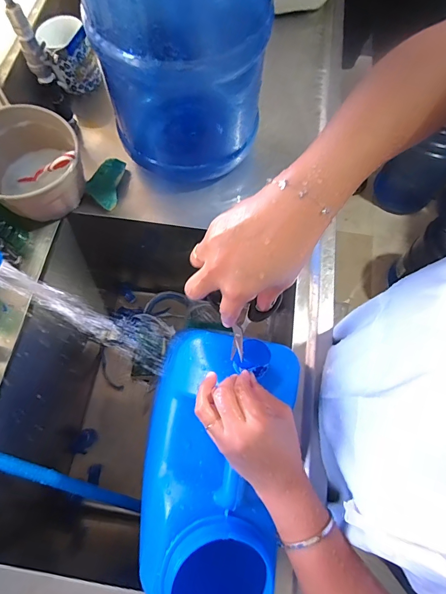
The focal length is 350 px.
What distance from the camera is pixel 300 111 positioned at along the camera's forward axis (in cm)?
73.8

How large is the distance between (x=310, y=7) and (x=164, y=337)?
864 mm

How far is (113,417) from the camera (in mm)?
882

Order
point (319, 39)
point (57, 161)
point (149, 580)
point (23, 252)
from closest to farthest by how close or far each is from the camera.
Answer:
1. point (149, 580)
2. point (57, 161)
3. point (23, 252)
4. point (319, 39)

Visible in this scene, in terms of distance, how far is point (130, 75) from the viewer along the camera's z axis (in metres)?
0.46

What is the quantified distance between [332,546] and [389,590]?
5.9cm

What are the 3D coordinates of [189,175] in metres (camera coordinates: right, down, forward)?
(-0.059, -0.214, 0.624)

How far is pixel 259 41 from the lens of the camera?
0.46 metres

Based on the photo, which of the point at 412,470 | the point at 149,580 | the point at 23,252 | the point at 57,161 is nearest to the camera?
the point at 412,470

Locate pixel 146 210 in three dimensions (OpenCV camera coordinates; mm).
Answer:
(-141, -159, 648)

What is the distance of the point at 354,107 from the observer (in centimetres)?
30.0

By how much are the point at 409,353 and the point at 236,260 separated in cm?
15.7

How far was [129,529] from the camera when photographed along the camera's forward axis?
70.3 cm

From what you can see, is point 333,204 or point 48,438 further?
point 48,438

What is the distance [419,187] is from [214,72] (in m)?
1.43

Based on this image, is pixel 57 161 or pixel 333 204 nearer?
pixel 333 204

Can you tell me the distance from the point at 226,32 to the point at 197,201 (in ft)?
0.89

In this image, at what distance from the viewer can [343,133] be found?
0.28 m

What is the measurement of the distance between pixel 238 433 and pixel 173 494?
0.15 m

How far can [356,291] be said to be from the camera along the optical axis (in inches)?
65.48

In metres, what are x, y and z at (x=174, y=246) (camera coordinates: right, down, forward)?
(-0.145, -0.149, 1.046)

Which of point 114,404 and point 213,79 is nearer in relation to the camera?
point 213,79

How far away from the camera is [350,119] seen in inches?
11.58
